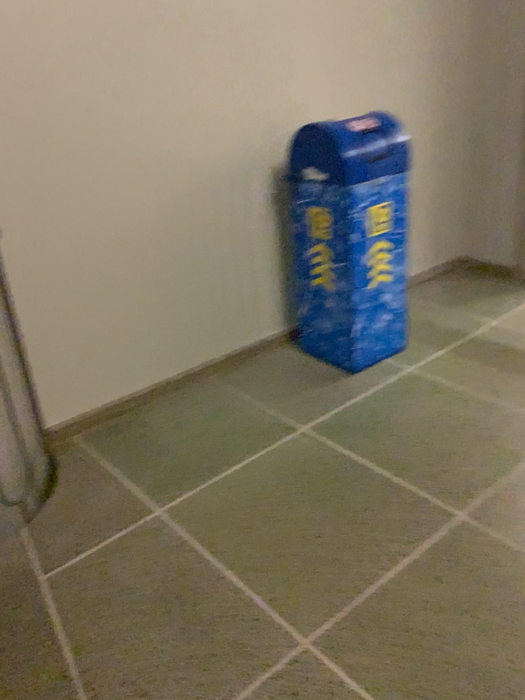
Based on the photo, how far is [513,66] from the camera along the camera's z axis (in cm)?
338

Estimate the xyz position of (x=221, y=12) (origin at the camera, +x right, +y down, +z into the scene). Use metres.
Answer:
(-0.16, -1.35, 2.56)

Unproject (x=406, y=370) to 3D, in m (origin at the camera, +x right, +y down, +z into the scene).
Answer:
(0.65, 0.09, 2.89)

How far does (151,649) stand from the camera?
168 cm

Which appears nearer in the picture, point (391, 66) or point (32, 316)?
point (32, 316)

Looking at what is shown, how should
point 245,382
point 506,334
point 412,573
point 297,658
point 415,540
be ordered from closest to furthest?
1. point 297,658
2. point 412,573
3. point 415,540
4. point 245,382
5. point 506,334

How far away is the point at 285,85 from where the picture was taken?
2852mm

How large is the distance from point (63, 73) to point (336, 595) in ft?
6.32

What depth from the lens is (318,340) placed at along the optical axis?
298 centimetres

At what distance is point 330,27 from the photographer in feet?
9.65

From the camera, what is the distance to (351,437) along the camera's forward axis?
2.47 metres

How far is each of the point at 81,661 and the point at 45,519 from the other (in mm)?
661

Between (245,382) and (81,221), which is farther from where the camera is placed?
(245,382)

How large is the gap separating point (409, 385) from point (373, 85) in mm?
1504

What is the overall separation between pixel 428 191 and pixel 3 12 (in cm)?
239

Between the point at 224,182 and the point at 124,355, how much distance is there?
0.87 m

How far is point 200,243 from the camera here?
2845mm

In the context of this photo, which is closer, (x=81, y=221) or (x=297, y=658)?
(x=297, y=658)

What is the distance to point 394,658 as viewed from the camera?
1590 millimetres

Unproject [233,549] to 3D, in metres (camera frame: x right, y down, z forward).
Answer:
(-0.09, 0.61, 1.98)

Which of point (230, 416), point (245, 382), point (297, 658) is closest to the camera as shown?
point (297, 658)

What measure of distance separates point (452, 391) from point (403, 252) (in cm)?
75

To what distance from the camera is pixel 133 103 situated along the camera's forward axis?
2.41 meters
